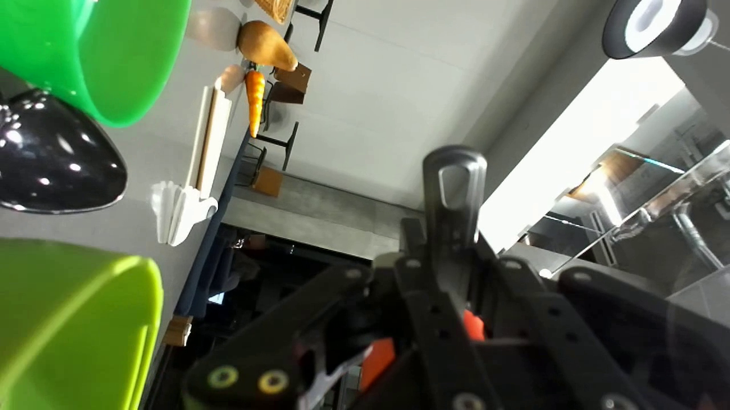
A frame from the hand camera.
Estimate how far from the lens the spot at (682,212) is. Report lengths in feet. Digits only.
15.0
From the camera's point of view, is the spot at (310,52) more than 30 feet away? (Y/N)
N.
depth of the spot at (358,32)
Report lengths in feet. Digits only.
12.3
Depth reading at the spot at (144,251)? Report lengths in feet. Digits only.
1.6
